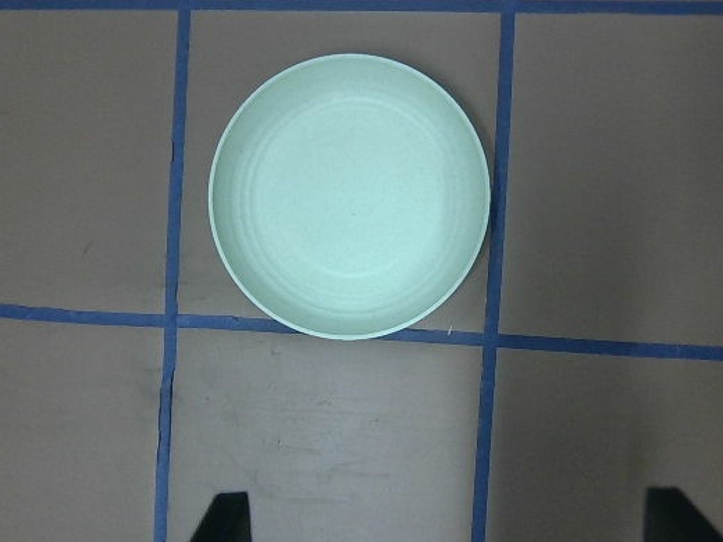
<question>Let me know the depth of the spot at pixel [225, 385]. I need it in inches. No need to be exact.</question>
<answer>19 inches</answer>
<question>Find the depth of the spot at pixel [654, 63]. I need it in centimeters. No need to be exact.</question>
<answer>44 centimeters</answer>
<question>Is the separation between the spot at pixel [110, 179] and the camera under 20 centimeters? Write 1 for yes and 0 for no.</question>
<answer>0</answer>
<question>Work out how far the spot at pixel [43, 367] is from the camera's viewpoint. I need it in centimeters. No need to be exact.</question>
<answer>52 centimeters</answer>
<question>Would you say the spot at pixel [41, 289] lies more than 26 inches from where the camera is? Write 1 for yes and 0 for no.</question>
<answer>0</answer>
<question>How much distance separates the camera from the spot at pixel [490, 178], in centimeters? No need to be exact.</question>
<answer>46 centimeters</answer>
